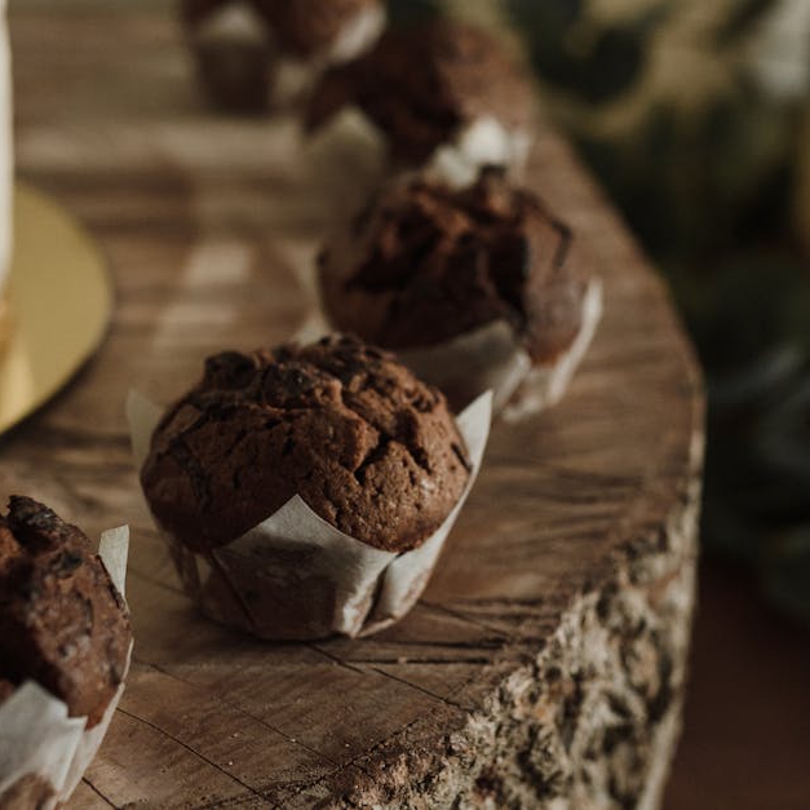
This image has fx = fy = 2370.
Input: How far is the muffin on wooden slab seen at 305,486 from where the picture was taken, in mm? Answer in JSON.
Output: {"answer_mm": 464}
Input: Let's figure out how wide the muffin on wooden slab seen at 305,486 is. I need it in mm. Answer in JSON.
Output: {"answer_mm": 66}
